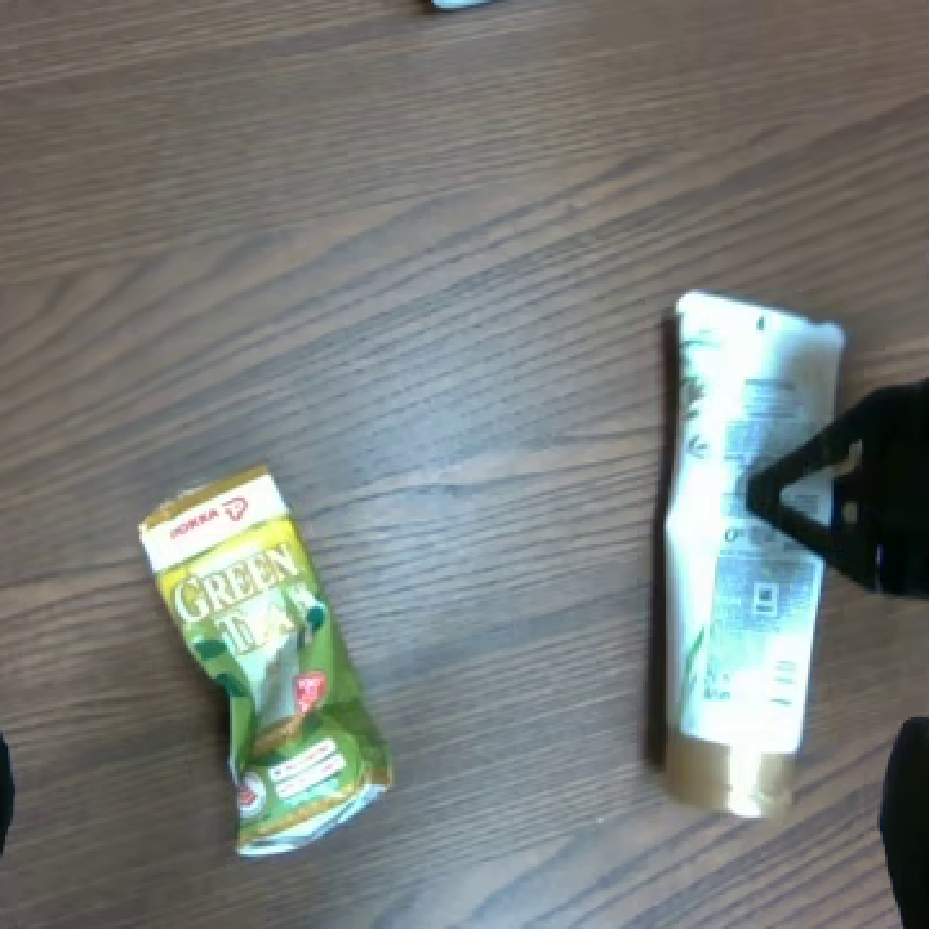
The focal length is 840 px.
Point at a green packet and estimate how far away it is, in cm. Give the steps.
Pixel: (233, 566)
Edges: (214, 483), (323, 833)
Size in pixels = sqrt((323 - 214)^2 + (833 - 483)^2) = 367 px
True size: about 12.8 cm
Distance from the camera = focal length * true size / size in pixels = 840 * 12.8 / 367 = 29.3 cm
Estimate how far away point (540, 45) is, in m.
0.398
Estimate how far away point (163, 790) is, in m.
0.329
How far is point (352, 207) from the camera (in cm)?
37.4
